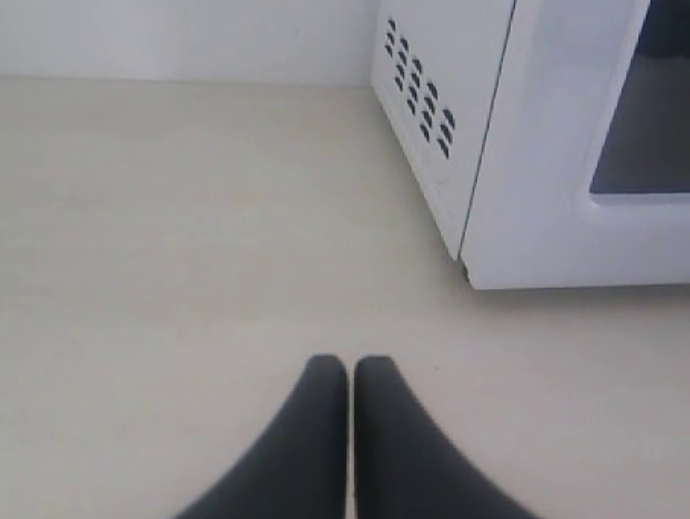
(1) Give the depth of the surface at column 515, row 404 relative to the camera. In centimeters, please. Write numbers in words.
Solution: thirty-seven centimetres
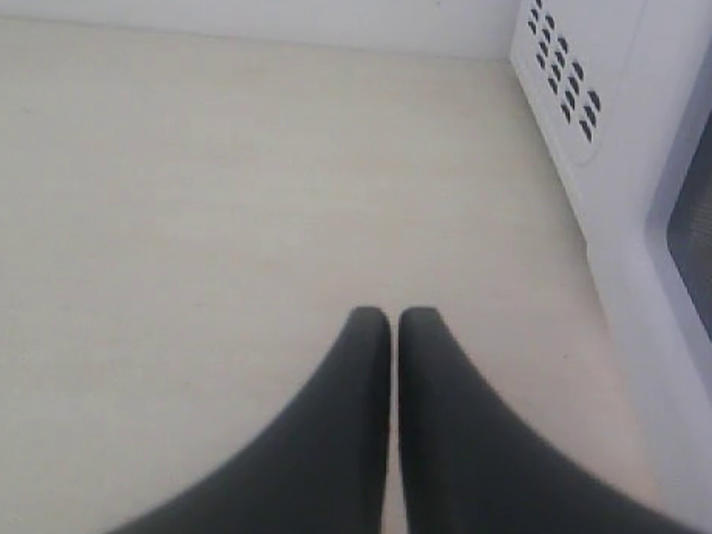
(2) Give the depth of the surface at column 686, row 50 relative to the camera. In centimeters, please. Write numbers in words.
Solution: thirty-two centimetres
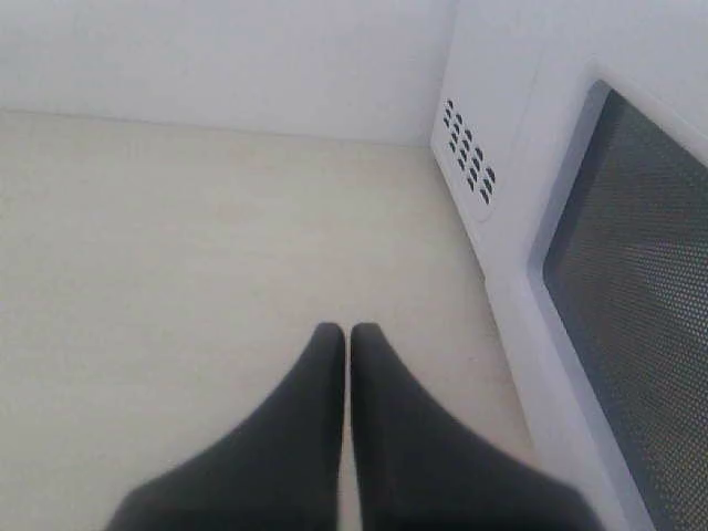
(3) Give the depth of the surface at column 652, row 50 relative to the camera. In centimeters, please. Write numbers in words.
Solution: twenty-four centimetres
